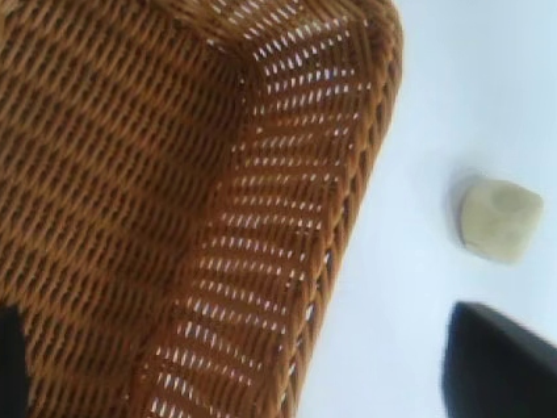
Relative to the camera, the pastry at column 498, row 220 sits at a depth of 491 millimeters.
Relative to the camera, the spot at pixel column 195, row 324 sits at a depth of 313 millimeters.
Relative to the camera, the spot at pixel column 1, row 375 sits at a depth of 110 millimeters.
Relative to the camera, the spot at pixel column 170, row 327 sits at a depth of 318 millimeters.
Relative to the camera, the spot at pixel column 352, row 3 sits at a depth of 312 millimeters.
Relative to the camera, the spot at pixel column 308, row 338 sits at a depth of 275 millimeters.
